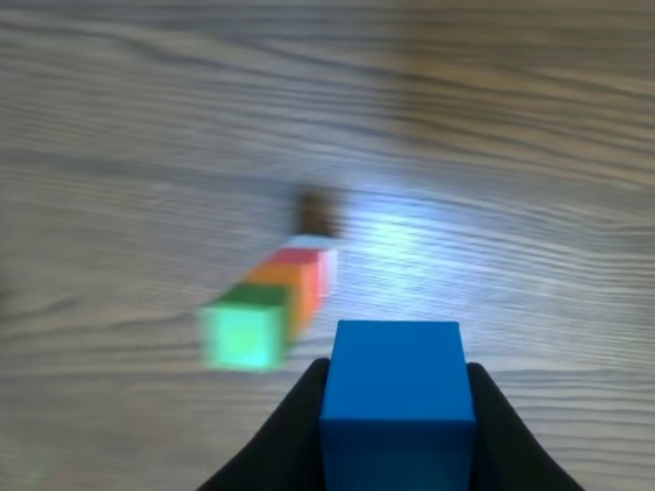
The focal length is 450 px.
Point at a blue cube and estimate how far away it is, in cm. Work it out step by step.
Location: (399, 420)
Edge pixels: (322, 405), (472, 405)
Apparent size = 472 - 322 = 150 px
Actual size ~ 2.5 cm
Distance from the camera = focal length * actual size / apparent size = 450 * 2.5 / 150 = 7.5 cm
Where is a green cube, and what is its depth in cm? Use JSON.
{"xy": [244, 319], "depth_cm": 17.4}
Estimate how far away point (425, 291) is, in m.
0.256
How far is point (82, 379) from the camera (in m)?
0.291
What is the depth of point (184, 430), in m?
0.297
